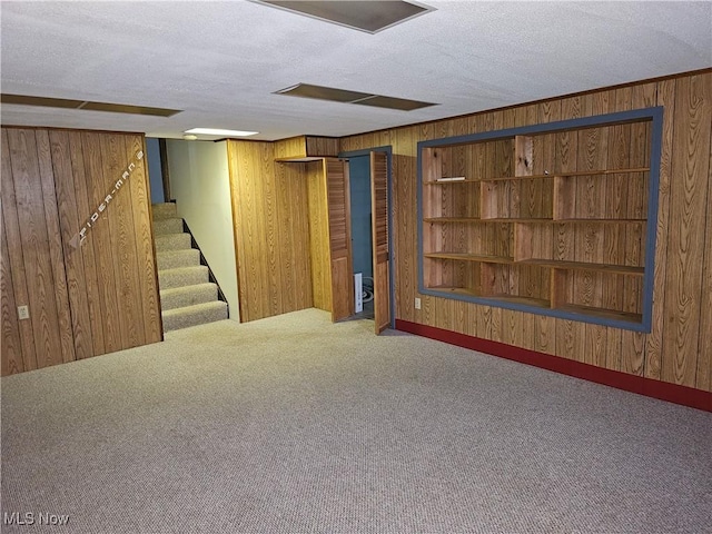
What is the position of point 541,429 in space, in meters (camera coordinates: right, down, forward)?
(1.13, 1.00, 2.99)

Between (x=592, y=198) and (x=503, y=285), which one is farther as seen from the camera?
(x=503, y=285)

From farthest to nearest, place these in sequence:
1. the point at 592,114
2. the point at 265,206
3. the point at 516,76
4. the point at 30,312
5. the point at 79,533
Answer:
the point at 265,206, the point at 30,312, the point at 592,114, the point at 516,76, the point at 79,533

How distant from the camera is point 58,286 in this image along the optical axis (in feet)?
14.5

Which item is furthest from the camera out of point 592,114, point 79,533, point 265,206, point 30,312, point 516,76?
point 265,206

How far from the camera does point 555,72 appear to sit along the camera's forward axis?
111 inches

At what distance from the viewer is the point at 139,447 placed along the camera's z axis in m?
2.94

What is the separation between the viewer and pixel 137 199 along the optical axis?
15.8 feet

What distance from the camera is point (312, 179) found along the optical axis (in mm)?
6156

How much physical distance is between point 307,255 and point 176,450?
367cm

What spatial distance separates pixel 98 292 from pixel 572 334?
4.24m

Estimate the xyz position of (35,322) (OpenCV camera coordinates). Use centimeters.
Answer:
(-285, 49, 433)

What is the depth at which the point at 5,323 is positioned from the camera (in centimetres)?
419

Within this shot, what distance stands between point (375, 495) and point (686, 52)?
107 inches

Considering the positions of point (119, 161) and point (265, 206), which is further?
point (265, 206)

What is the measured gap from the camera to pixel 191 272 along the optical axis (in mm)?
6078

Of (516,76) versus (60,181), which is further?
(60,181)

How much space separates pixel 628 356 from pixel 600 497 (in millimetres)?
1466

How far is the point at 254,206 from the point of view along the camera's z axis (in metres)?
5.73

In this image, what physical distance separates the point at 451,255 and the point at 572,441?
2.20 meters

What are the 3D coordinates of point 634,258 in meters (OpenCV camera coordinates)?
(2.07, -0.06, 3.62)

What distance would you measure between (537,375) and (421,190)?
6.53 ft

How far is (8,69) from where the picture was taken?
235 cm
